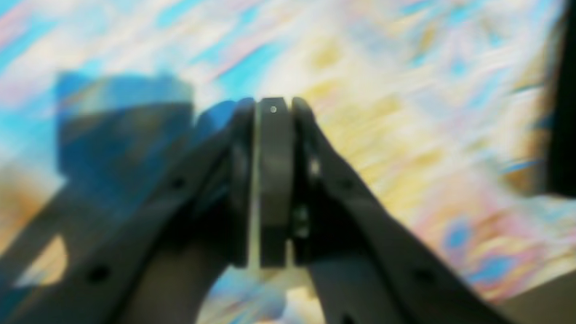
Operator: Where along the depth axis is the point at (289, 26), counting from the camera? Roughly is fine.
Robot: ~0.13 m
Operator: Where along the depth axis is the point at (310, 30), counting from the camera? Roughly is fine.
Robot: ~0.14 m
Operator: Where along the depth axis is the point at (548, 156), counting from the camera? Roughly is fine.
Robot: ~0.19 m
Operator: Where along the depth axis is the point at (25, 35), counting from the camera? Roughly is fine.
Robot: ~0.10 m
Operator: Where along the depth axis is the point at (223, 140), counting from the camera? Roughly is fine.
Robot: ~0.10 m
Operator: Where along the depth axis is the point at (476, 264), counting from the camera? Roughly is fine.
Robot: ~0.20 m
